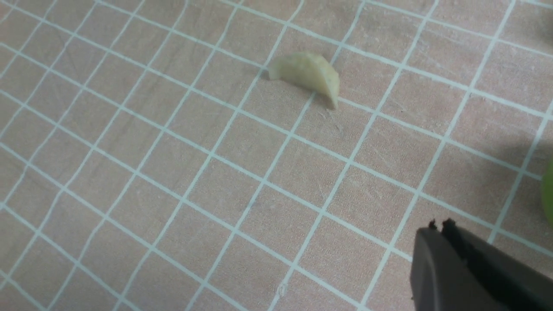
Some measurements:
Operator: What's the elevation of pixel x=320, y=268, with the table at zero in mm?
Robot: 0 mm.
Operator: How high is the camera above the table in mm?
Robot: 259 mm.
